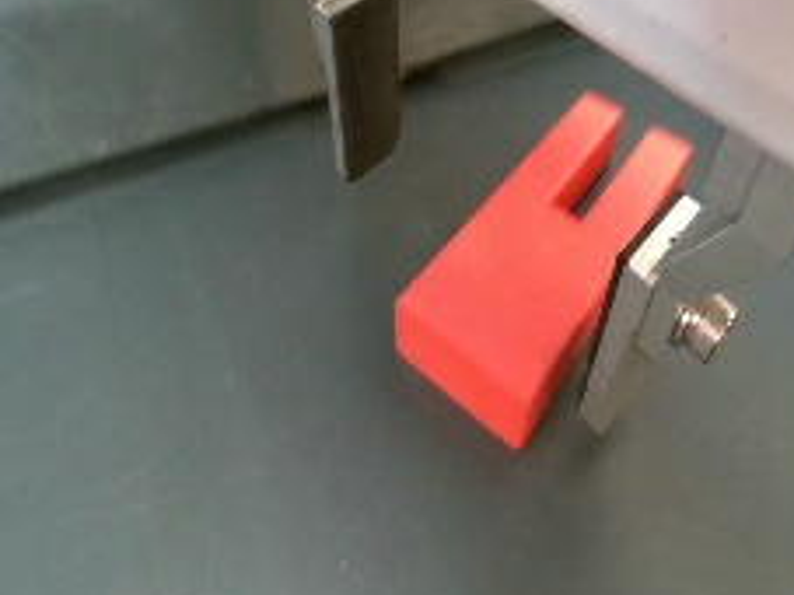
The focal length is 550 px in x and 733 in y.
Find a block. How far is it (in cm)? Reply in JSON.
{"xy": [501, 316], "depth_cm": 13.4}
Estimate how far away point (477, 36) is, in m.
0.218
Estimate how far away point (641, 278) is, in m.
0.097
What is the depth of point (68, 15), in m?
0.167
